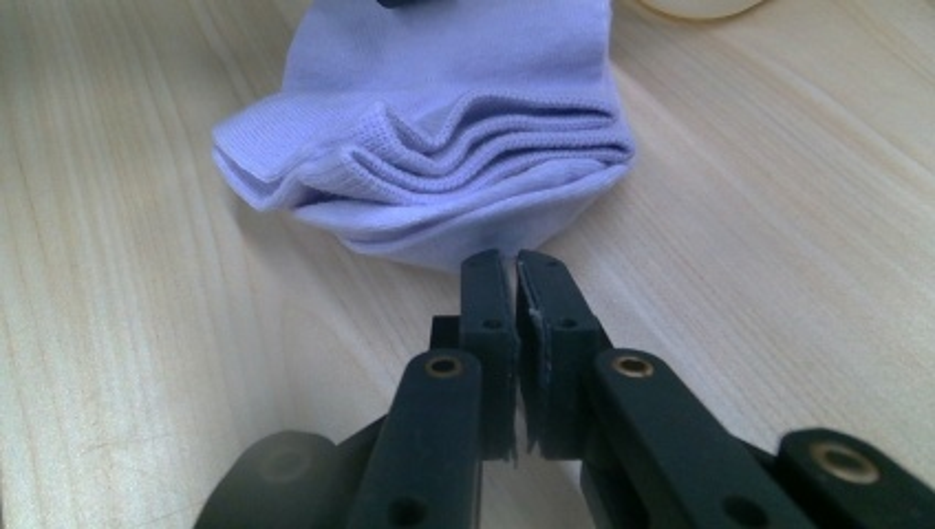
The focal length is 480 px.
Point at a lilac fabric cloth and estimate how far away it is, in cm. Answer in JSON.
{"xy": [437, 142], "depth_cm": 9.8}
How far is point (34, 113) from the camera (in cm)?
15.7
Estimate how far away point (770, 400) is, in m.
0.10
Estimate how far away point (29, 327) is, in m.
0.12
